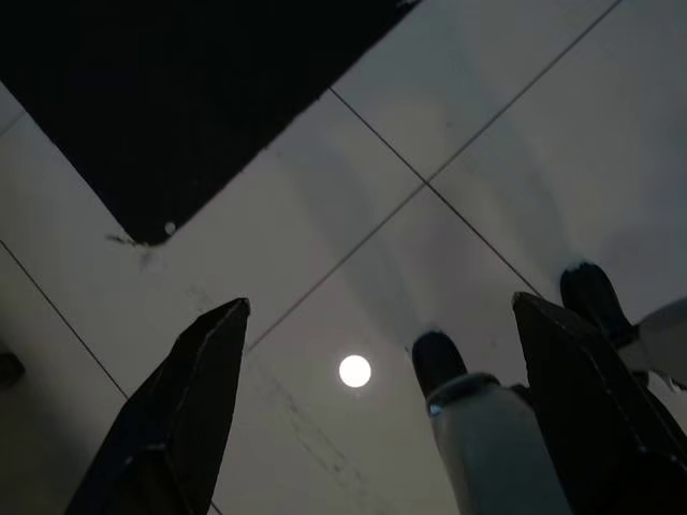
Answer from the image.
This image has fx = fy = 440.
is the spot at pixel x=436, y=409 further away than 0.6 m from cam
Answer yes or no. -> no
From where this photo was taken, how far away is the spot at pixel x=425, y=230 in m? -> Along the camera's viewing axis, the spot at pixel x=425, y=230 is 0.653 m out.
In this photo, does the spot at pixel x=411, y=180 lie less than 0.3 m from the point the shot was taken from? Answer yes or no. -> no
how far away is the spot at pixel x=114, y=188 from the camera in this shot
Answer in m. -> The estimated depth of the spot at pixel x=114, y=188 from the camera is 0.709 m.
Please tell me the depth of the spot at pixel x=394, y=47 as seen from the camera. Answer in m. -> From the viewpoint of this photo, the spot at pixel x=394, y=47 is 0.678 m away.
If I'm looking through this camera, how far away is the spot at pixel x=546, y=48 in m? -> The distance between the lens and the spot at pixel x=546, y=48 is 0.653 m.
